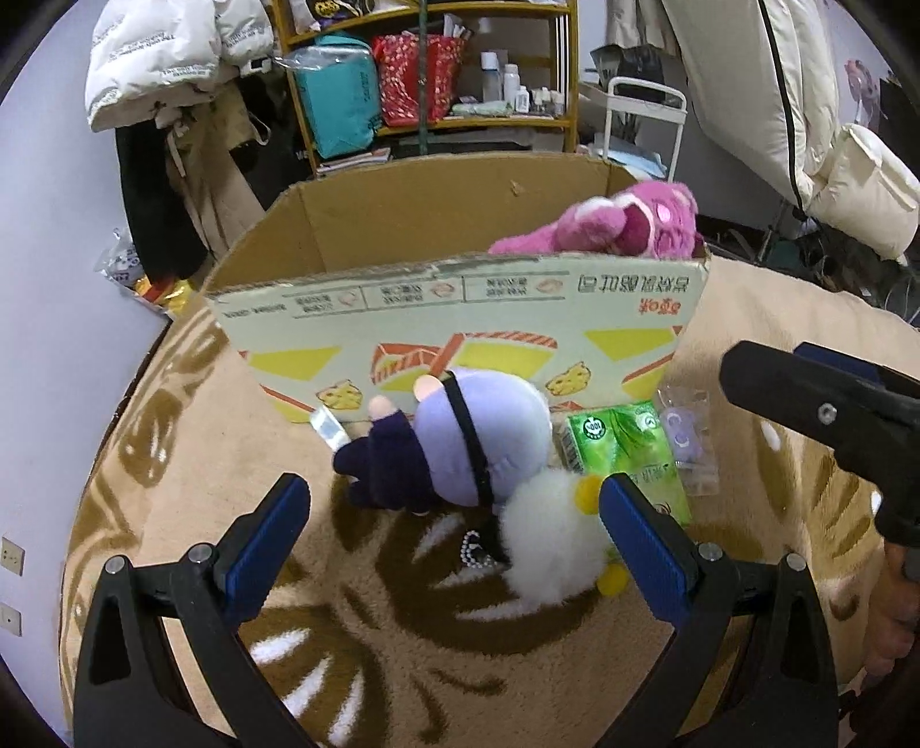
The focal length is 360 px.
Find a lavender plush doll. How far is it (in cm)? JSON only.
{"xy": [480, 432], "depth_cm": 14.7}
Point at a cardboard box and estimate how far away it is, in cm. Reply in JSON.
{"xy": [349, 294], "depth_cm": 13.6}
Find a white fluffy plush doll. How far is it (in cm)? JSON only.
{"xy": [557, 544], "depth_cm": 12.7}
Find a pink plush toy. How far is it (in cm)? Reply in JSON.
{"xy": [650, 219], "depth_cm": 12.8}
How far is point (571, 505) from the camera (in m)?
0.130
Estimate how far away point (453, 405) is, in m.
0.153
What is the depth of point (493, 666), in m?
0.131
